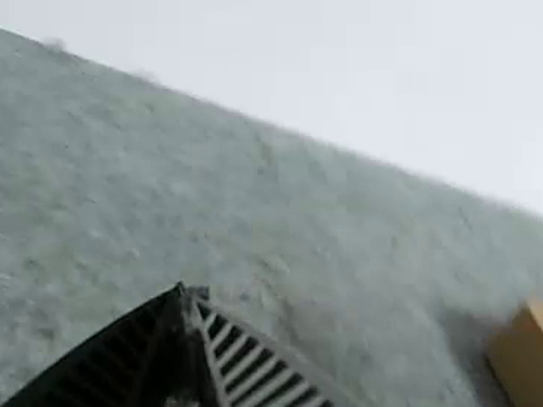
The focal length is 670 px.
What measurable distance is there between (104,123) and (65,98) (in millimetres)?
28

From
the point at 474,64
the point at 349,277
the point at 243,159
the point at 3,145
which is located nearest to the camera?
the point at 3,145

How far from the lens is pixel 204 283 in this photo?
316mm

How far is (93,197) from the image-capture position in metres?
0.328

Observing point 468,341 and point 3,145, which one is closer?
point 3,145

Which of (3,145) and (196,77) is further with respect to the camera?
(196,77)

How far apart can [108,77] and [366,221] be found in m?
0.193

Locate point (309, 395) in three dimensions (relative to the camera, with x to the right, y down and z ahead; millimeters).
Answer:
(6, 30, 103)

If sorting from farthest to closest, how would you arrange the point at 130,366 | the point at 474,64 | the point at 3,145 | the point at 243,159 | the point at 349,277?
the point at 474,64 → the point at 243,159 → the point at 349,277 → the point at 3,145 → the point at 130,366

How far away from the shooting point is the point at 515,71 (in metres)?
0.492

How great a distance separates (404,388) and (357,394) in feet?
0.100

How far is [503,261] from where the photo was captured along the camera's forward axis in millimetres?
484

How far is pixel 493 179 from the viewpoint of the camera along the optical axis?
0.548 meters

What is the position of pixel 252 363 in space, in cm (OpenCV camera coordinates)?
(-0.3, 2.7, 11.1)

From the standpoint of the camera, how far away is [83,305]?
0.886 ft

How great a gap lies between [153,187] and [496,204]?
315 millimetres

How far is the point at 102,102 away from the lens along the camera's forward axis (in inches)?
15.95

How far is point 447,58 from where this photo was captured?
1.570 feet

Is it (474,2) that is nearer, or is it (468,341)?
(468,341)

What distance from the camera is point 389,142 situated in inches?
20.24

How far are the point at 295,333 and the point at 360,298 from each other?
0.062 meters

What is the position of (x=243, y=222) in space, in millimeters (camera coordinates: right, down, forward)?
(-16, 11, 372)

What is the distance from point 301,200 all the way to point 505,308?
14.3cm
